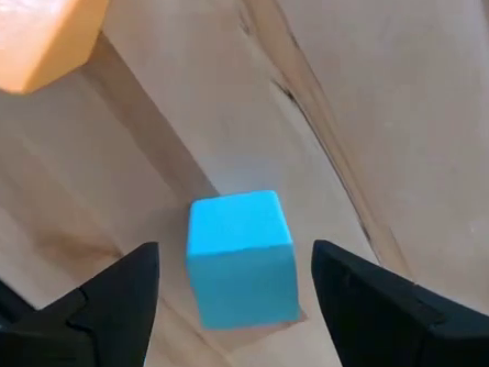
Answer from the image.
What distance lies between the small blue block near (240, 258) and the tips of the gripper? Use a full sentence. From the end effector fingertips to the small blue block near (240, 258) it is 1.3cm.
